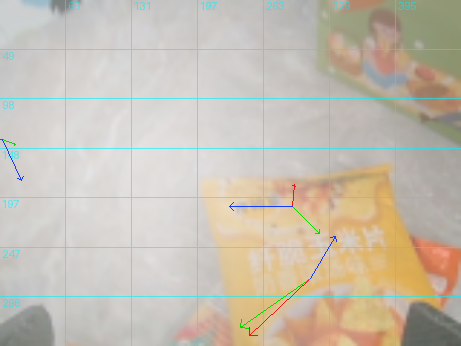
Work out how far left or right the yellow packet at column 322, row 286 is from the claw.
Right 5.8 cm
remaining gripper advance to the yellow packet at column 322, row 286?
Roughly 12.9 cm
